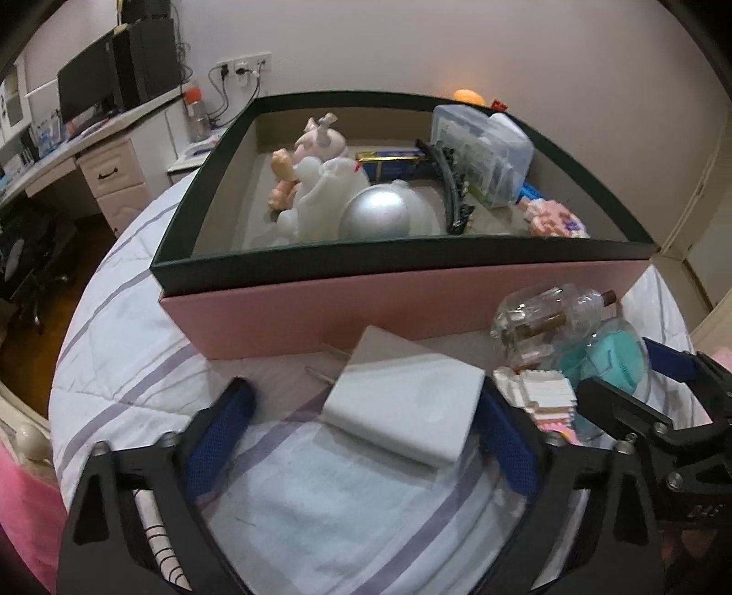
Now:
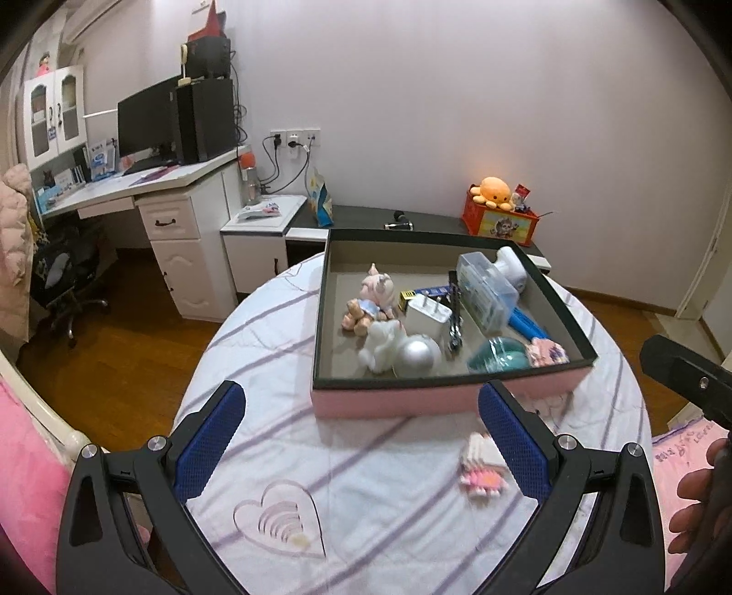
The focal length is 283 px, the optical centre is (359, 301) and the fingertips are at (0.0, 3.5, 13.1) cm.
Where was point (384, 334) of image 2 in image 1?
[319, 171]
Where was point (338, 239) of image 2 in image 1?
[267, 111]
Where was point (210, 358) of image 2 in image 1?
[89, 289]
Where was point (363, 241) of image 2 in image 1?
[298, 109]
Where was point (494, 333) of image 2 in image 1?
[502, 210]
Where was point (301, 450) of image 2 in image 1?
[179, 423]
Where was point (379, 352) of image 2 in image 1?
[310, 204]
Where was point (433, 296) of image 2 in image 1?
[405, 159]
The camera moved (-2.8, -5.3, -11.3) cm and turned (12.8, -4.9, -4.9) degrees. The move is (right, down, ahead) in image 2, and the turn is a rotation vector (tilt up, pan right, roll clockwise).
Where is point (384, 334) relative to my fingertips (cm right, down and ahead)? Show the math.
Same point in image 1: (319, 171)
Lens distortion: small
Without the rotation = (319, 171) rotated by (-12.8, 4.9, 4.9) degrees = (353, 240)
Shift in y = 240 - 334 = -94 px
Pixels from centre = 240 - 301 = -61 px
Depth = (focal length * move down - pixels from centre * move ahead) / shift = (283 * (-5.3) - (-61) * (-11.3)) / (-94) = (-1499.9 - 689.3) / (-94) = -2189.2 / (-94) = 23.3 cm
Right of the camera = (x - centre x) * depth / focal length = (384 - 359) * 23.3 / 283 = 2.1 cm
Down from the camera = (y - centre y) * depth / focal length = (334 - 301) * 23.3 / 283 = 2.7 cm
From the fingertips = (right, down, depth) - fingertips = (2.1, 2.7, 23.3) - (0.0, 3.5, 13.1) = (2.1, -0.8, 10.2) cm
Between the fingers? no
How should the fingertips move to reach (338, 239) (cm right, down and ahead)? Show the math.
Same point in image 1: (267, 111)
Lens distortion: too large to triangulate
Estimated depth: about 36.9 cm
Right of the camera = (x - centre x) * depth / focal length = (338 - 359) * 36.9 / 283 = -2.7 cm
Down from the camera = (y - centre y) * depth / focal length = (239 - 301) * 36.9 / 283 = -8.1 cm
From the fingertips = (right, down, depth) - fingertips = (-2.7, -8.1, 36.9) - (0.0, 3.5, 13.1) = (-2.7, -11.6, 23.8) cm
Between the fingers? no
